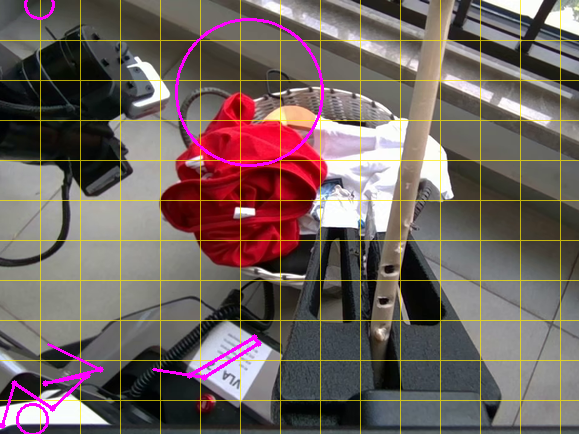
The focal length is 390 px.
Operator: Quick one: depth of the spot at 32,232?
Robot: 104.5 cm
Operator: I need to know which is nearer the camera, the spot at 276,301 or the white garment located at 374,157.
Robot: the white garment located at 374,157
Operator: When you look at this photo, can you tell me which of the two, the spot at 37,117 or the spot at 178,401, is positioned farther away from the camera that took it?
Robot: the spot at 178,401
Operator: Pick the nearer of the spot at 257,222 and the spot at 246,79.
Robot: the spot at 257,222
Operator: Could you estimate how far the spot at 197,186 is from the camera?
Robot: 54.9 cm
